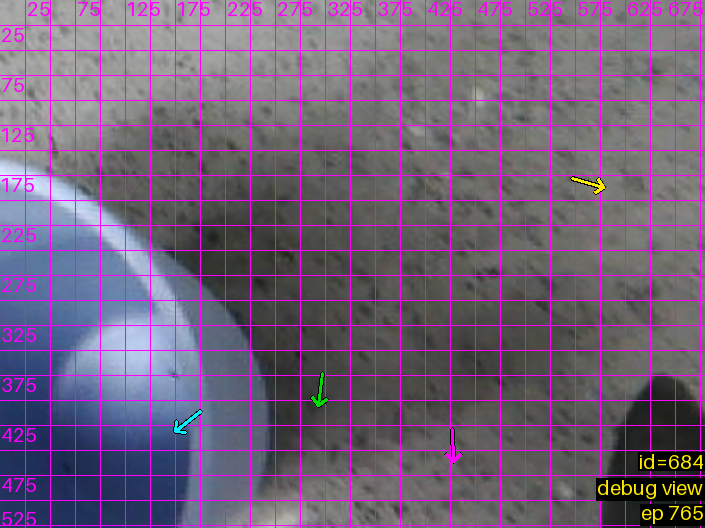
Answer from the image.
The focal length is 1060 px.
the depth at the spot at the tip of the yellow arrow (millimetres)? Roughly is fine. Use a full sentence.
The distance from the camera to the spot at the tip of the yellow arrow comes out to 239 mm.

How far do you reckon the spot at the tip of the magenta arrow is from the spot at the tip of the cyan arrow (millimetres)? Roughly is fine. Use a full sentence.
As the crow flies, the spot at the tip of the magenta arrow to the spot at the tip of the cyan arrow is 63 mm.

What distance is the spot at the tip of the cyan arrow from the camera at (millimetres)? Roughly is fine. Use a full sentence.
The distance from the camera to the spot at the tip of the cyan arrow comes out to 241 mm.

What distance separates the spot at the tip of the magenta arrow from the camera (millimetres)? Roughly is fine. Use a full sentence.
The distance from the camera to the spot at the tip of the magenta arrow is 235 mm.

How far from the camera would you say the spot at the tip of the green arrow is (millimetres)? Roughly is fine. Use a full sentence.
The picture puts the spot at the tip of the green arrow at a depth of 240 mm.

